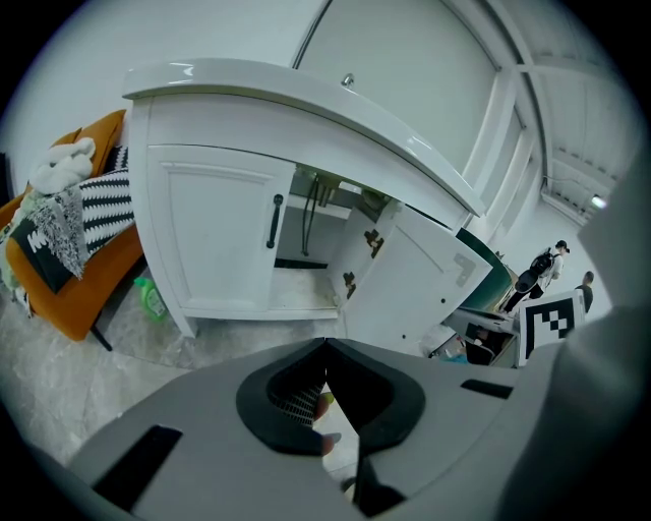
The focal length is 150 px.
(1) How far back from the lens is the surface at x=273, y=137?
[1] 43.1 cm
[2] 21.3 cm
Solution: 2
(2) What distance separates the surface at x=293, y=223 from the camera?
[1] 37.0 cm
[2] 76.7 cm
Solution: 2
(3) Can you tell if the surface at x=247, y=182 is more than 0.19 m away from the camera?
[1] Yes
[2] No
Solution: 1
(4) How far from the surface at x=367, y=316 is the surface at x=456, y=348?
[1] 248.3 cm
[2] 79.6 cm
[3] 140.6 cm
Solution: 2
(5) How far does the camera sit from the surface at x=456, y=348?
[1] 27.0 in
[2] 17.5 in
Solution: 1
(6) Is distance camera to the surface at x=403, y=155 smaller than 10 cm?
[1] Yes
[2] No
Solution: 2
